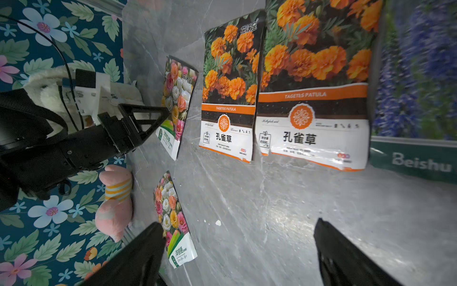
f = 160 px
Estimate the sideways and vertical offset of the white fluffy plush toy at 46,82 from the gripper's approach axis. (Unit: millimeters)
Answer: left: 346 mm, then up: 45 mm
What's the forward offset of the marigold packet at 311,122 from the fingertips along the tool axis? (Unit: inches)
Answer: 3.5 in
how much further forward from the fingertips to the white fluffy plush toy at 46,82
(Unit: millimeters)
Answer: 239 mm
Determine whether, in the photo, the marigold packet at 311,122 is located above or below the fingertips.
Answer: above
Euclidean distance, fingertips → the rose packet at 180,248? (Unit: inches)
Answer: 12.5 in
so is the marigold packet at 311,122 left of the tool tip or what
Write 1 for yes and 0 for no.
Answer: 0
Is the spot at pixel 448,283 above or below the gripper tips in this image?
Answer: below
